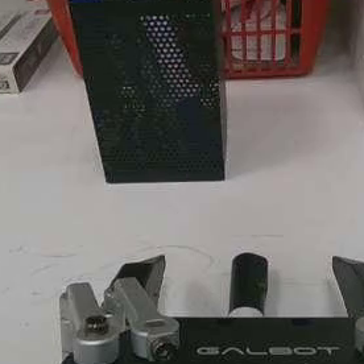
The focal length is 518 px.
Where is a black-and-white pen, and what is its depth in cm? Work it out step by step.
Pixel: (244, 284)
Opposite edges: (231, 282), (267, 285)
Size in pixels = √((267 - 231)² + (285 - 282)²) = 36 px
Actual size ≈ 1.5 cm
Distance from the camera = focal length × actual size / size in pixels = 518 × 1.5 / 36 = 21.6 cm
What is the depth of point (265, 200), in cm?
28.0
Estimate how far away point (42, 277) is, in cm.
24.1
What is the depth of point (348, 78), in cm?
39.5
